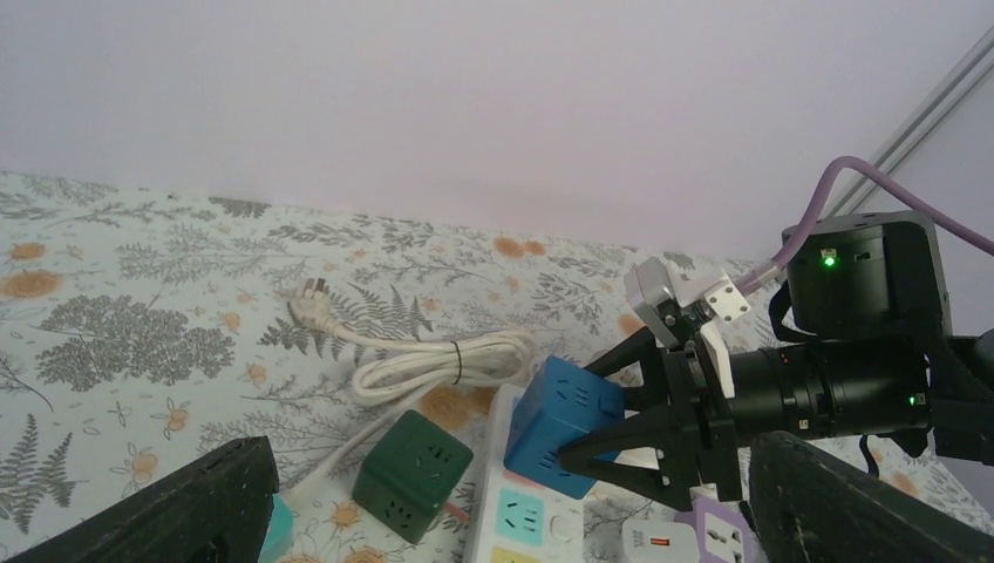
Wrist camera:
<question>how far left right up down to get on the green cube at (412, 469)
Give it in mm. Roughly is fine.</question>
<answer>59 millimetres to the left and 173 millimetres down, roughly.</answer>
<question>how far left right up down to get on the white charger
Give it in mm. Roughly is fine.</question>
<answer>105 millimetres to the right and 240 millimetres down, roughly.</answer>
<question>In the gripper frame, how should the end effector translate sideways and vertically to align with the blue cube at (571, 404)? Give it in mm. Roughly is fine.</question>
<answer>The sideways and vertical offset from the gripper's axis to the blue cube at (571, 404) is 41 millimetres to the right and 136 millimetres down.</answer>
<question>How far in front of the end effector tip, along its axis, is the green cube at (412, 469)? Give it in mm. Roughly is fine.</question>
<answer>The green cube at (412, 469): 168 millimetres.</answer>
